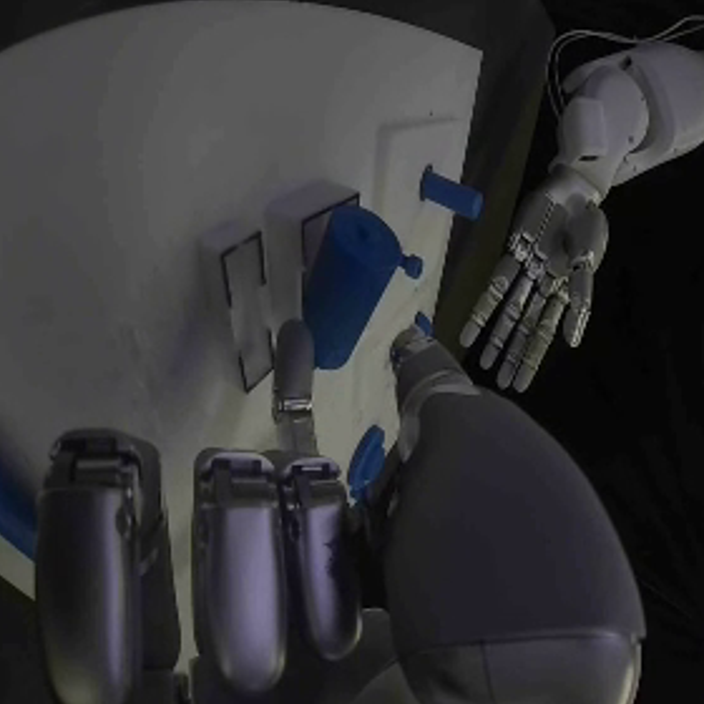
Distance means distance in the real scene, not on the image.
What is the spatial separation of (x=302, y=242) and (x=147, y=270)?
0.058 meters

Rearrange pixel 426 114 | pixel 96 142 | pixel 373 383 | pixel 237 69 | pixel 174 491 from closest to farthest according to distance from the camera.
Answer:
pixel 96 142 < pixel 237 69 < pixel 174 491 < pixel 426 114 < pixel 373 383

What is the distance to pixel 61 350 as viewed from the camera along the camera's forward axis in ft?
0.255

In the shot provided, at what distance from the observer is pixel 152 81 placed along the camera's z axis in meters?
0.076

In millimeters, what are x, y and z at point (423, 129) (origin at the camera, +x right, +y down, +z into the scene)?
(44, -116, 202)

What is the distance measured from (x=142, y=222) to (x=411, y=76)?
0.528ft

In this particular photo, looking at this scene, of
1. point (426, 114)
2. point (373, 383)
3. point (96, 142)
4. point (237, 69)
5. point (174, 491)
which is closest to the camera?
point (96, 142)

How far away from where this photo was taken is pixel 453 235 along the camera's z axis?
0.352m

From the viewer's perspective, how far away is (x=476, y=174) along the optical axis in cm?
34.8

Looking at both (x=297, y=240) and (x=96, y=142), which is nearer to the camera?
(x=96, y=142)

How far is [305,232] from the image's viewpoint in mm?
128

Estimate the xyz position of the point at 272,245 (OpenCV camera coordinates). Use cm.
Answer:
(-2.9, -3.2, 12.4)

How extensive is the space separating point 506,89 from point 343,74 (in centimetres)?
31.5

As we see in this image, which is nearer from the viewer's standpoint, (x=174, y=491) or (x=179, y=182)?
(x=179, y=182)

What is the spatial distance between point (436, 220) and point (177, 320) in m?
0.223

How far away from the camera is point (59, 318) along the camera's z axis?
7.5 cm

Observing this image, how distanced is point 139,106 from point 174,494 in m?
0.122

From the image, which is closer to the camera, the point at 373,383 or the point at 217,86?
the point at 217,86

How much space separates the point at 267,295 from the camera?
0.132m

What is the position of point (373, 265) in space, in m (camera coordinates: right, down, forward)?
(0.008, -0.026, 0.124)

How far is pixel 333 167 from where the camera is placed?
0.505 ft

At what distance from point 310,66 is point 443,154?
0.148 metres

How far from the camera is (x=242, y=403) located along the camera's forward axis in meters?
0.157
